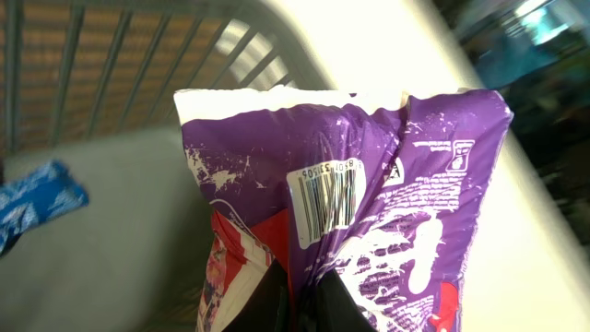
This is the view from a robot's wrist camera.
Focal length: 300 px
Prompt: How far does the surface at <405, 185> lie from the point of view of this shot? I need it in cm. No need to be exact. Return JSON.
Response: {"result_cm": 11}

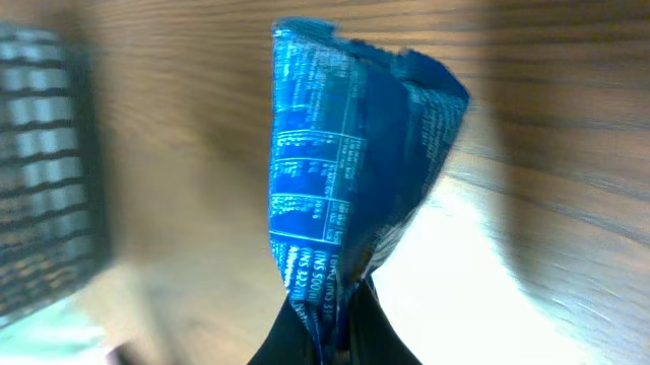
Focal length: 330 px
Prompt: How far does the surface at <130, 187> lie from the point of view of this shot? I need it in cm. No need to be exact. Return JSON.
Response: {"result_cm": 43}

